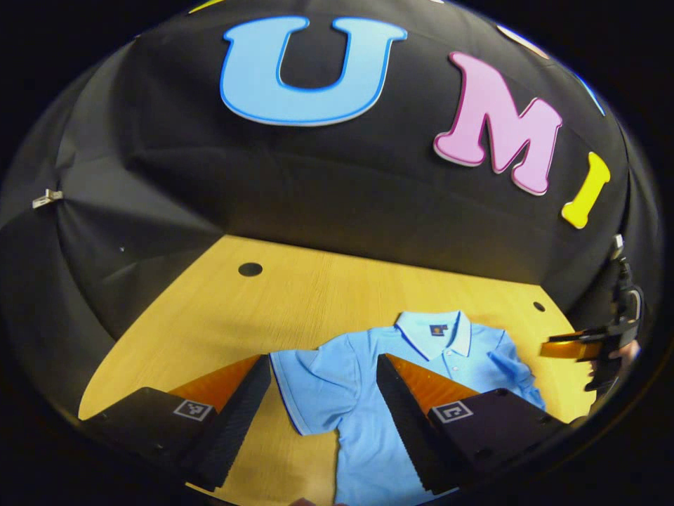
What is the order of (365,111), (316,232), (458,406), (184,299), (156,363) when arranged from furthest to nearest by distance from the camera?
(316,232), (184,299), (365,111), (156,363), (458,406)

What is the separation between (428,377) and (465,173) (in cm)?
41.5

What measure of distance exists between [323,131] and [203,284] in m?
0.398

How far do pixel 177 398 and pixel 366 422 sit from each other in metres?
0.236

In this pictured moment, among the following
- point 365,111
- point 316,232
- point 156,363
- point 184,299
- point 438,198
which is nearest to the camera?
point 156,363

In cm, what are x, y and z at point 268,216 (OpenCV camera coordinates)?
(-14.7, -9.1, 46.1)

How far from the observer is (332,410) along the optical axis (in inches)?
8.53

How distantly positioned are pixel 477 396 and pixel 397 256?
492 millimetres

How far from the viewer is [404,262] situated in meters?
0.564

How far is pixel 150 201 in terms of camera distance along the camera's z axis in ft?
1.263

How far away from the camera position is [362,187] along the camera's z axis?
403 mm

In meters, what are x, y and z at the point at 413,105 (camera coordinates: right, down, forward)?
(0.130, -0.278, 0.282)

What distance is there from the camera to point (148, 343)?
0.236 m

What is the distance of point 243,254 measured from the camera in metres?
0.507

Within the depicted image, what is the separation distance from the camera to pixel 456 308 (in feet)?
1.497

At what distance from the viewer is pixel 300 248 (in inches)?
22.38

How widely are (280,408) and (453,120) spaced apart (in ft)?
1.859

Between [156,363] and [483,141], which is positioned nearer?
[156,363]

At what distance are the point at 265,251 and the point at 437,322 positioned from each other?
43.0 centimetres

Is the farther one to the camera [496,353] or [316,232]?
[316,232]

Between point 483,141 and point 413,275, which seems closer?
point 483,141

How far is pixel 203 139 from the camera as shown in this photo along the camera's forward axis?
1.045ft

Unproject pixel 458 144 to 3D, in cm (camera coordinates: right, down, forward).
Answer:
(22.2, -22.3, 31.9)
